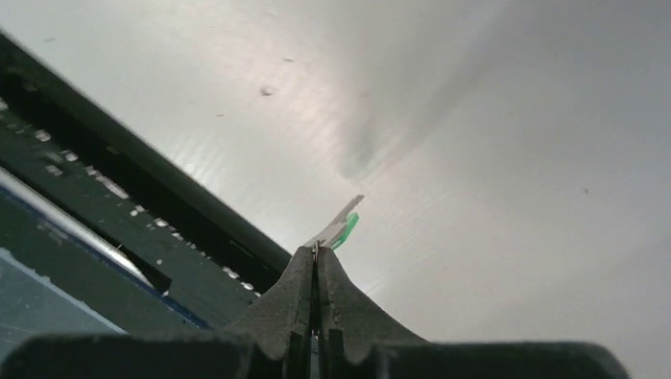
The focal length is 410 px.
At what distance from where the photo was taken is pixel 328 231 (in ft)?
0.747

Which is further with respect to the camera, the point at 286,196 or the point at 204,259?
the point at 204,259

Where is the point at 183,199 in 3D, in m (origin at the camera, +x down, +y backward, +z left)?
(0.006, -0.251, 0.094)

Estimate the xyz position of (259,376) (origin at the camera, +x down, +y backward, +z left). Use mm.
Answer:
(16, -35, 7)

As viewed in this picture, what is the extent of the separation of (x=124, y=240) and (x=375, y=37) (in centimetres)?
20.1

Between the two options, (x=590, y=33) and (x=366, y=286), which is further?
(x=366, y=286)

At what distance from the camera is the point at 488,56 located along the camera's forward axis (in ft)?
0.559

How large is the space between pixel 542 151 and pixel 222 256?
18.9 cm

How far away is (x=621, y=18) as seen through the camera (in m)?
0.156

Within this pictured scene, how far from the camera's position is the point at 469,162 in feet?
0.640

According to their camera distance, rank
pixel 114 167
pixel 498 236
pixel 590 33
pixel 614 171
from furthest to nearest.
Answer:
pixel 114 167, pixel 498 236, pixel 614 171, pixel 590 33

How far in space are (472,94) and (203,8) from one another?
122mm

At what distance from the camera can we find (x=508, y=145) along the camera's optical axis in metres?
0.188

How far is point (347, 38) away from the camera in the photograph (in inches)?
6.94

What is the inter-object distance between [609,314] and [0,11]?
13.77 inches

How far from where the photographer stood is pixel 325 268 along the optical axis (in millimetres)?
115

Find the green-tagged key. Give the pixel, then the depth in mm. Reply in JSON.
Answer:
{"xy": [342, 230], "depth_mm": 226}

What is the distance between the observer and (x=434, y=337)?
26.0 cm
